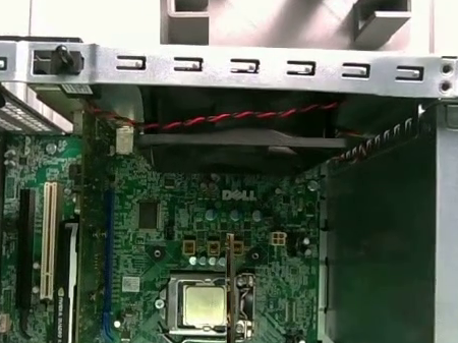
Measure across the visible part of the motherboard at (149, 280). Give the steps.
Actual span ≈ 24.3 cm
Opposite edges: (1, 280), (317, 282)
Apparent span = √((317 - 1)² + (282 - 280)²) = 316 px
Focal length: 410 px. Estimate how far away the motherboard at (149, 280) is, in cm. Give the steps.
Distance from the camera = focal length × actual span / apparent span = 410 × 24.3 / 316 = 31.5 cm
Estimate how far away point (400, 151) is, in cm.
20.4
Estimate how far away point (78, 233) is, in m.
0.244
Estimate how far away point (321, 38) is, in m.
0.326
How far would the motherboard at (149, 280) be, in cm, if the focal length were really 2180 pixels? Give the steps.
Distance from the camera = focal length × actual span / apparent span = 2180 × 24.3 / 316 = 167.6 cm
